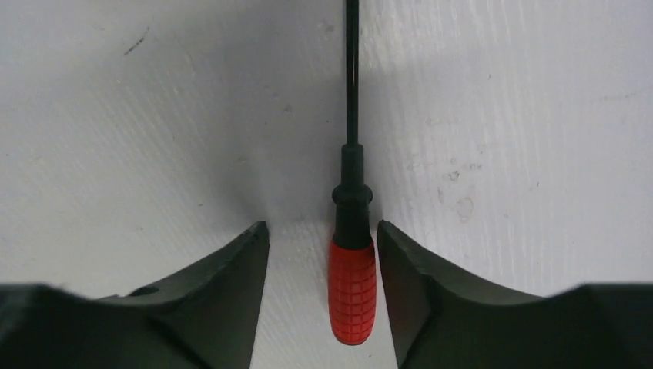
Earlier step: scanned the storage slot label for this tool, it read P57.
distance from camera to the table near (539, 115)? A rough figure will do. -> 134 millimetres
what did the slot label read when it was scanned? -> The slot label read P57.
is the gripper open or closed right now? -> Open, fingers apart
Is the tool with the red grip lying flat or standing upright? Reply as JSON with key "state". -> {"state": "lying flat"}
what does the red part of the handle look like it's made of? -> It looks like textured plastic or rubber.
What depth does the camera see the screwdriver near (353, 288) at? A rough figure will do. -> 148 millimetres
